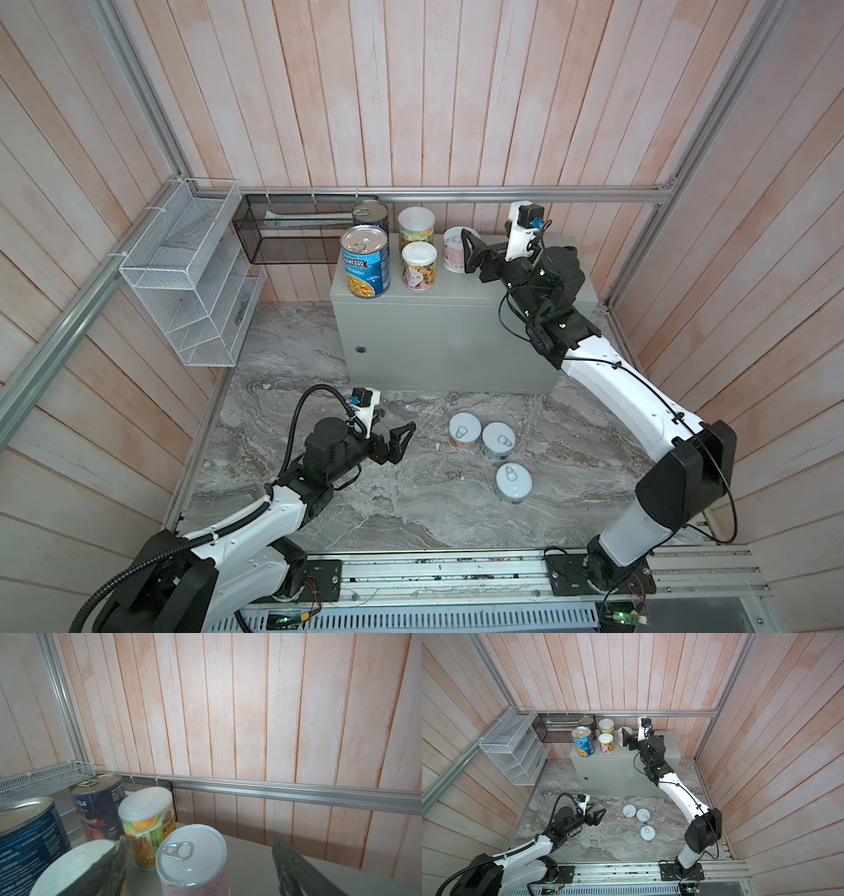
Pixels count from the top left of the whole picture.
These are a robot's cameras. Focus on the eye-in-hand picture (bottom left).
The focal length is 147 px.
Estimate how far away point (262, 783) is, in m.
0.357
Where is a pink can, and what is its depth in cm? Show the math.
Position in the image: (192, 857)
Edges: (156, 859), (226, 859)
Size in the image = 226 − 156 = 70 px
Physical size ≈ 7.1 cm
Depth = focal length × physical size ÷ size in the image = 147 × 7.1 ÷ 70 = 14.9 cm
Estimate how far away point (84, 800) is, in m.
0.212
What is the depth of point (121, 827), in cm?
24.8
